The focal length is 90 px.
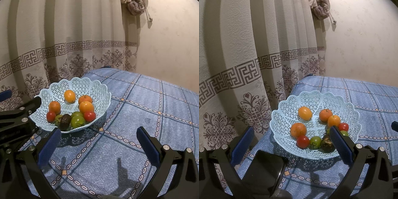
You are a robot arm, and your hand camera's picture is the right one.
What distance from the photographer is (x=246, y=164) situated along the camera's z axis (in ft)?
0.51

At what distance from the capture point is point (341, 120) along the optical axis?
0.24 m

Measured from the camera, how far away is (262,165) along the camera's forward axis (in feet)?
0.50

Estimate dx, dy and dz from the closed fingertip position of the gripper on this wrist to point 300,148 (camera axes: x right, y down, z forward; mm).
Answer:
(17, 69, 54)

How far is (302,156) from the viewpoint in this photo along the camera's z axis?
0.450ft

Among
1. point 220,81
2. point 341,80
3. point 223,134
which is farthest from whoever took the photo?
point 341,80

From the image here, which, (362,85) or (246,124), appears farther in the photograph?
(362,85)

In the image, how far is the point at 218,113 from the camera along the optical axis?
0.18 metres

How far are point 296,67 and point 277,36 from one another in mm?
221

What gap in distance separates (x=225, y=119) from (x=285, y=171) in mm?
212

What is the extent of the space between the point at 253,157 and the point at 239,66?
210mm

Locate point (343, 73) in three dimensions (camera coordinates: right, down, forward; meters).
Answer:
(0.574, -0.328, 1.051)

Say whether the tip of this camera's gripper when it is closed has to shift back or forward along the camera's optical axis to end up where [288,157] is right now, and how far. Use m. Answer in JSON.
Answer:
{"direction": "forward", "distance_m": 0.050}

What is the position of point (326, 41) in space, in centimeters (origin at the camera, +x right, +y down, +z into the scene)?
(35.0, -69.3, 94.2)

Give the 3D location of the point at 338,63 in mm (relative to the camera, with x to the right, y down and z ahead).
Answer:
(498, -432, 1023)

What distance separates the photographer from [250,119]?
0.23 metres

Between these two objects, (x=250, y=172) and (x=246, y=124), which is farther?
(x=246, y=124)

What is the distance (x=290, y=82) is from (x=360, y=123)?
1.202ft

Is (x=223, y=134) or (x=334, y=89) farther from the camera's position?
(x=334, y=89)

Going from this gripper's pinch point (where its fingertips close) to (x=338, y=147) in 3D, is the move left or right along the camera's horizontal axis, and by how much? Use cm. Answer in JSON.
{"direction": "right", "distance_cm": 5.2}

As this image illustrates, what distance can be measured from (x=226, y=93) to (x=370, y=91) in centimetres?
58.1

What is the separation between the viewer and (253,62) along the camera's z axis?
0.18m

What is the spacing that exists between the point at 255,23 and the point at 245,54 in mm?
159

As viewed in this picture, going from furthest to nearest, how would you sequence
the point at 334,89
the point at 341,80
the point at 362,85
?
the point at 341,80, the point at 362,85, the point at 334,89

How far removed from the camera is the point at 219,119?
18.7cm

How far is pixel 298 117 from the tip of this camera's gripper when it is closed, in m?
0.15

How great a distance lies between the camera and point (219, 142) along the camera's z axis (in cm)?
16.4
